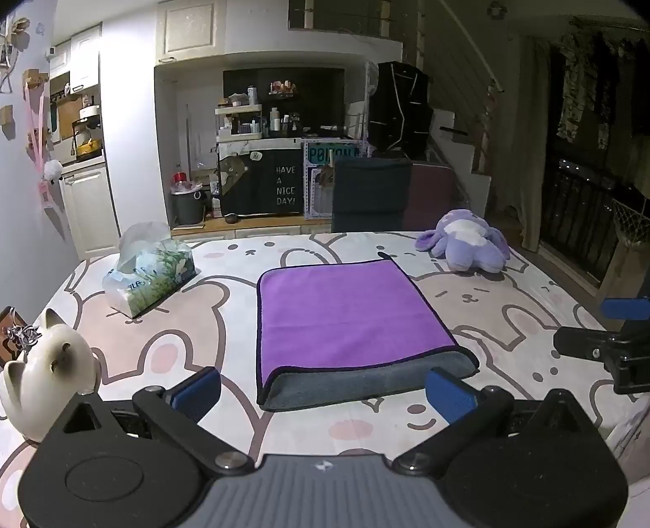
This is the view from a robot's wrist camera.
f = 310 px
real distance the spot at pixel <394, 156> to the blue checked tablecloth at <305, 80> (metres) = blue checked tablecloth not found
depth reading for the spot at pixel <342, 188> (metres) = 1.3
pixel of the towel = <349, 322>
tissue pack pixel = <151, 276>
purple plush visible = Y
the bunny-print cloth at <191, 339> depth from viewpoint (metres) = 0.4
